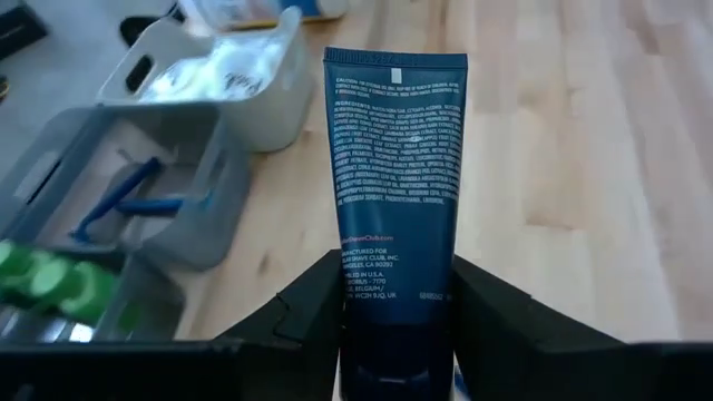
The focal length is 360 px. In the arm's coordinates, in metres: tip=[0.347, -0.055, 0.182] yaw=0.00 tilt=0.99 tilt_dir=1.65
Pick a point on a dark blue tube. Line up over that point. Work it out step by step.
Dark blue tube: pixel (396, 167)
Spot straight below the gripper: (393, 267)
Gap right in the image ≈ 0.003 m
Gap up in the image ≈ 0.011 m
Image right, in the arm's axes = (cos(yaw), sin(yaw)) = (cos(0.00), sin(0.00)) = (1.000, 0.000)
Image up, in the arm's axes = (-sin(yaw), cos(yaw)) = (0.000, 1.000)
Move = gap right · image right + gap up · image up = 0.003 · (1.000, 0.000) + 0.011 · (0.000, 1.000) = (0.003, 0.011) m
Goal = tip + move = (0.347, -0.055) + (0.003, 0.011) = (0.350, -0.044) m
Length of the move = √(0.003² + 0.011²) = 0.011 m
Lined up already (within 0.02 m)? 0.011 < 0.02, so yes
